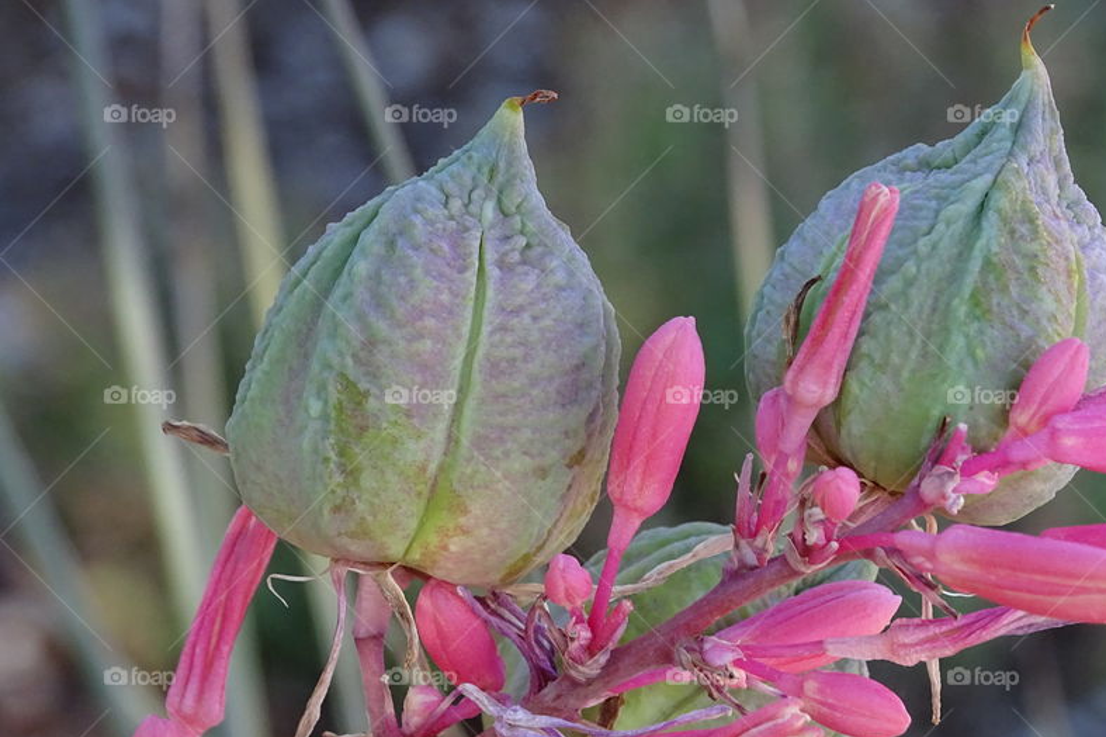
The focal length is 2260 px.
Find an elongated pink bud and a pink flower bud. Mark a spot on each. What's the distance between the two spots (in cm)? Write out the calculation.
Elongated pink bud: at (649, 442), depth ≈ 17.8 cm
Pink flower bud: at (1037, 573), depth ≈ 16.5 cm
Difference across the image ≈ 3.0 cm
Depth difference = 17.8 - 16.5 = 1.3 cm
Distance = √(difference across the image² + depth difference²) = √(3.0² + 1.3²) = 3.3 cm
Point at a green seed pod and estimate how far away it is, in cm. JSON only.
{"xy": [953, 296], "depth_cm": 17.8}
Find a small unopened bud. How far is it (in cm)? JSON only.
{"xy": [458, 637], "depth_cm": 18.1}
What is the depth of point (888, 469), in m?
0.182
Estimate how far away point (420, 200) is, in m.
0.179
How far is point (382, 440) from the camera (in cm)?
17.6
